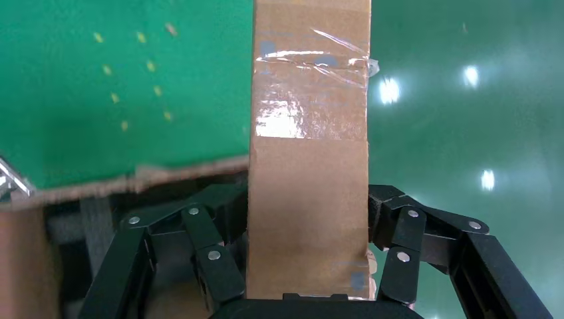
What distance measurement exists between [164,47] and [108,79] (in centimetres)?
11.4

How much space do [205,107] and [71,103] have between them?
218 millimetres

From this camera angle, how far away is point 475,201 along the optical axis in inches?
29.29

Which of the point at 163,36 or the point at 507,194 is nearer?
the point at 163,36

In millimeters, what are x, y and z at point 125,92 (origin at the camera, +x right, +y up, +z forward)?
(-281, 125, 510)

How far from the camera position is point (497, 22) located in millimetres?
776

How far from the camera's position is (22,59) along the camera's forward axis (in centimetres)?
46.0

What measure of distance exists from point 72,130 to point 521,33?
1109 millimetres

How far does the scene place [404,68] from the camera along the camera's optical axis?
2.255 feet

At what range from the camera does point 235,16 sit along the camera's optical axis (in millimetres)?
587

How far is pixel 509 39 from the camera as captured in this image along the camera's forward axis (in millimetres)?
789

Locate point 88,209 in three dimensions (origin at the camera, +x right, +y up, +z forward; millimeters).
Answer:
(-324, -78, 478)

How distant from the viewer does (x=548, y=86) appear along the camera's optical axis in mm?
832

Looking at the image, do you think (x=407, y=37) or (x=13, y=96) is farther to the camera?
(x=407, y=37)

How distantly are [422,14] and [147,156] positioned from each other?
710 millimetres

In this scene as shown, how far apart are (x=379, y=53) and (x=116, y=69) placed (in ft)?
1.799

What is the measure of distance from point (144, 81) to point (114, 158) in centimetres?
14.8

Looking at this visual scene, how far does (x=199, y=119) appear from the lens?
21.79 inches

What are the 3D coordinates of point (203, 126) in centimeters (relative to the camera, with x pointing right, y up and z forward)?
(-15.3, 6.9, 55.5)

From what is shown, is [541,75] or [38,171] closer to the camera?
[38,171]

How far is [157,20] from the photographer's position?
0.533 m
